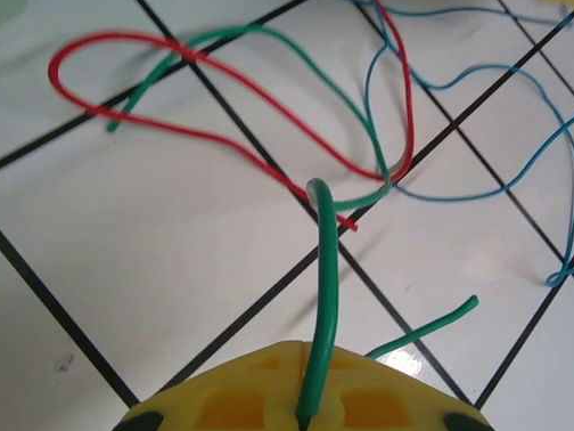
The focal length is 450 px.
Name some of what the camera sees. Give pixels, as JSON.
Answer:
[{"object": "green cable", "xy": [327, 266]}, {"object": "blue cable", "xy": [525, 171]}, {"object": "red cable", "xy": [232, 75]}]

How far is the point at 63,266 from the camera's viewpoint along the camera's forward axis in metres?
0.160

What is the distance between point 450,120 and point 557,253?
0.093 meters

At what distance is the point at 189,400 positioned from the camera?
7.0 centimetres

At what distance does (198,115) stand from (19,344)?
0.107 m

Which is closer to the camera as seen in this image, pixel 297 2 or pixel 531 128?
pixel 297 2

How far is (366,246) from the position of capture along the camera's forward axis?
202 mm

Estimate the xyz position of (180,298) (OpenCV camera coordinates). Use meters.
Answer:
(-0.040, 0.031, 0.171)

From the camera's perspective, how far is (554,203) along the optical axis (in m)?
0.249

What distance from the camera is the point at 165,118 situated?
0.186 m

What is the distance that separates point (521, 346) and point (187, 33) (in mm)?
215

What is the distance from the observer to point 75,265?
0.162 meters

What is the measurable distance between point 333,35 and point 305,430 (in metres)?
0.203

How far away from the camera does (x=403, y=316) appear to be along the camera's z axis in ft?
0.656

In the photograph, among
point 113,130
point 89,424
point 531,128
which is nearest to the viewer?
point 89,424

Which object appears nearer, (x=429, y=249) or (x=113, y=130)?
(x=113, y=130)

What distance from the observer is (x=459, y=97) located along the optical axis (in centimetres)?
24.5

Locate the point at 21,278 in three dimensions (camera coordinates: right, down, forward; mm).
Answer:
(-90, 21, 155)
